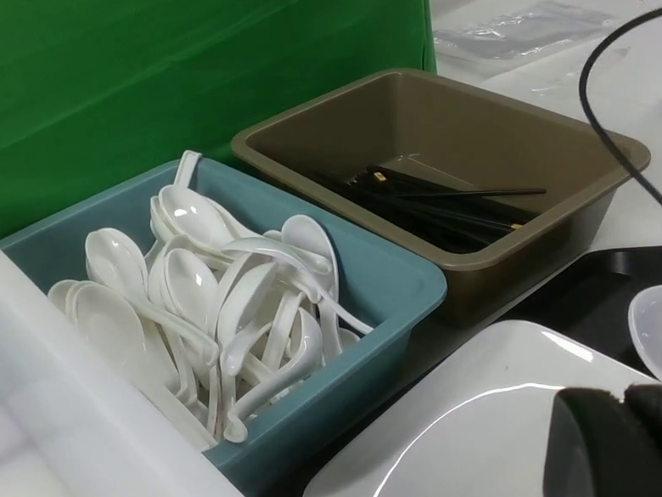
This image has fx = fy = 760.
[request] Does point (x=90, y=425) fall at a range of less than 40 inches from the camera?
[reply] Yes
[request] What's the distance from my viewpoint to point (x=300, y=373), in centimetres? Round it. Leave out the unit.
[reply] 46
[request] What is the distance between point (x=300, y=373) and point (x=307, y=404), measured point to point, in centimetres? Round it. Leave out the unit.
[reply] 4
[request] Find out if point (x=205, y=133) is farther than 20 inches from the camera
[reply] Yes
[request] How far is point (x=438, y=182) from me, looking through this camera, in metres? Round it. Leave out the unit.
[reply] 0.77
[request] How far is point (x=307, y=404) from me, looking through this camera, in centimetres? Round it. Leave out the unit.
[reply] 42
